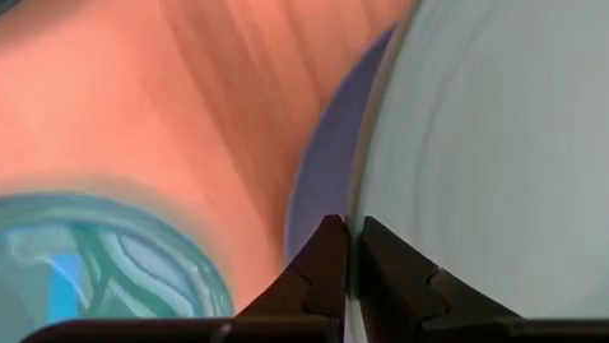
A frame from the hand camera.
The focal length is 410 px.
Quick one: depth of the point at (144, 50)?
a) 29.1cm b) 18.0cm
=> b)
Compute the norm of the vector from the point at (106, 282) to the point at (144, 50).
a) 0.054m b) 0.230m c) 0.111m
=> c)
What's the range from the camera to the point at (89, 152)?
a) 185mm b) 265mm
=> a)
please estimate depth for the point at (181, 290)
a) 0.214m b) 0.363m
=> a)
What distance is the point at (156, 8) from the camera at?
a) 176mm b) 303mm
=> a)
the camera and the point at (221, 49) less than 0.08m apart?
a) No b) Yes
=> a)
